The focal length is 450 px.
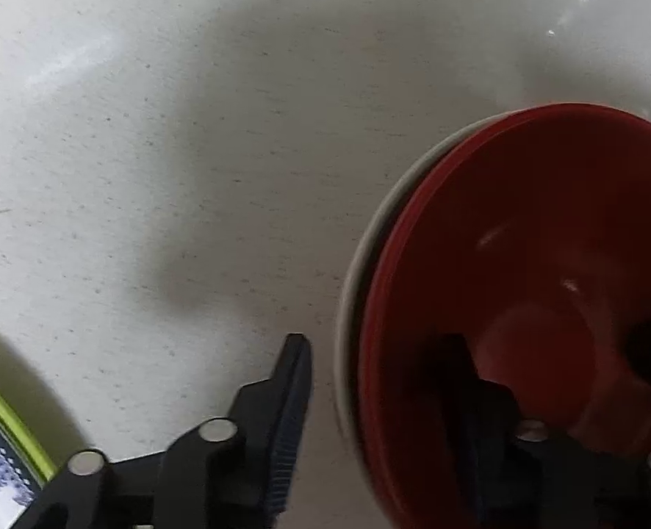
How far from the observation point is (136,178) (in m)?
0.162

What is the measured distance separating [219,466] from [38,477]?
9.6cm

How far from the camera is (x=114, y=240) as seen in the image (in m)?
0.157

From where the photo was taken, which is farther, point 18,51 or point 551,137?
point 18,51

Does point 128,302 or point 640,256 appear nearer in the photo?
point 640,256

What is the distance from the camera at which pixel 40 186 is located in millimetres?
159

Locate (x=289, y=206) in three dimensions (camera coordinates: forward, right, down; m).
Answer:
(0.165, -0.013, -0.021)

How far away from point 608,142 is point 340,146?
10.0 centimetres

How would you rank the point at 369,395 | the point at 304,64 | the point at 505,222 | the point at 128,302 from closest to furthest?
the point at 369,395, the point at 505,222, the point at 128,302, the point at 304,64

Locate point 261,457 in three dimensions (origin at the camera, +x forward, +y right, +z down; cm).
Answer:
(7.9, -1.2, 3.6)

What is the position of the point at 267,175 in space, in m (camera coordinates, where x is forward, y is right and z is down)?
(0.166, -0.022, -0.033)

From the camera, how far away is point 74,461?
0.232ft

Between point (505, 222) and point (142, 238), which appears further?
point (142, 238)

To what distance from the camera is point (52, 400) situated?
0.472 ft

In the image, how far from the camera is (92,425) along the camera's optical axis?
0.144 m

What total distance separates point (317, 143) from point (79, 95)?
0.360ft

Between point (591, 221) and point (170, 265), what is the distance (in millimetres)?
143

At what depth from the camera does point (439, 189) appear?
0.086m

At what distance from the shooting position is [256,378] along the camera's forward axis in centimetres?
15.2

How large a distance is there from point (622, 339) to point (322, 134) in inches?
5.35

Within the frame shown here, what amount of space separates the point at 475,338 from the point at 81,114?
0.178m

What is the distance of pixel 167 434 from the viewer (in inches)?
5.74

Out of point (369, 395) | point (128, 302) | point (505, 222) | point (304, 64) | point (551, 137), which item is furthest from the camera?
point (304, 64)
